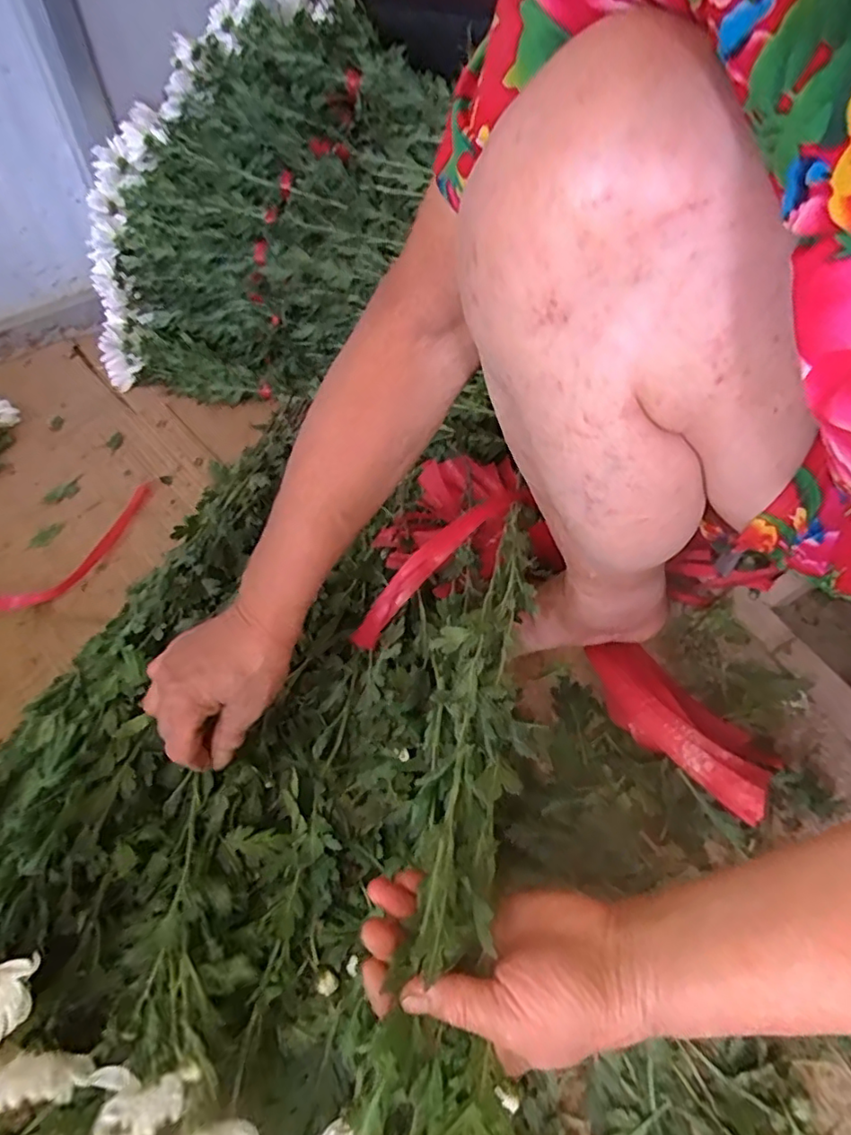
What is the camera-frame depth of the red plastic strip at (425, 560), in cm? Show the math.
Edge pixels: (352, 643), (506, 490)
Actual size across the view ≈ 19.6 cm
Apparent size = sqrt((506 - 352)^2 + (643 - 490)^2) = 217 px
Focal length ≈ 590 px
Depth = focal length * actual size / apparent size = 590 * 19.6 / 217 = 53.3 cm
